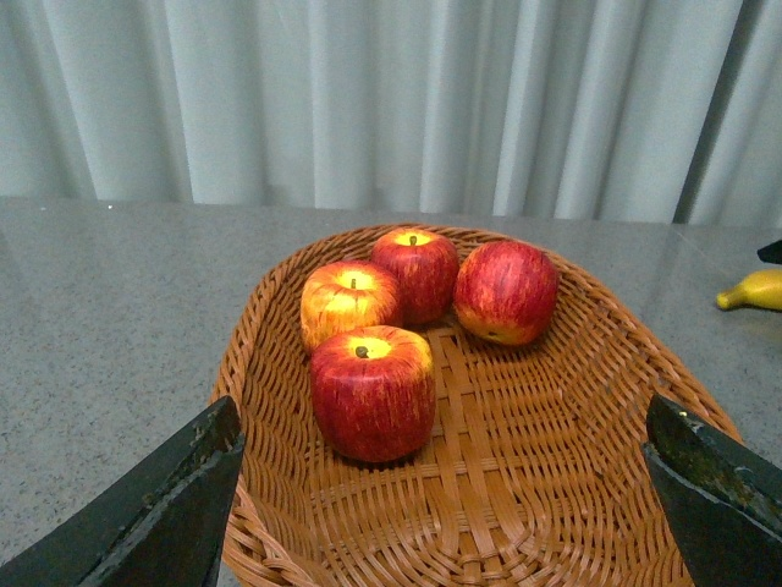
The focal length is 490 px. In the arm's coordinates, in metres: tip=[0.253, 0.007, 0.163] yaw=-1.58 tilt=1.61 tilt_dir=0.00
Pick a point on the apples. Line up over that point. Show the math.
Apples: at (373, 391)
Spot straight below the gripper: below the picture
Error right in the picture ≈ -0.015 m
Error up in the picture ≈ 0.107 m
Picture right, in the arm's axes = (cos(yaw), sin(yaw)) = (cos(-1.58), sin(-1.58)) = (-0.009, -1.000)
Picture up, in the arm's axes = (-sin(yaw), cos(yaw)) = (1.000, -0.009)
Move = error right · picture right + error up · picture up = -0.015 · (-0.009, -1.000) + 0.107 · (1.000, -0.009) = (0.107, 0.014) m
Target = tip + move = (0.253, 0.007) + (0.107, 0.014) = (0.360, 0.021) m
Length of the move = √(0.107² + 0.014²) = 0.108 m
Lined up before moving (within 0.02 m)? 0.108 ≥ 0.02, so no
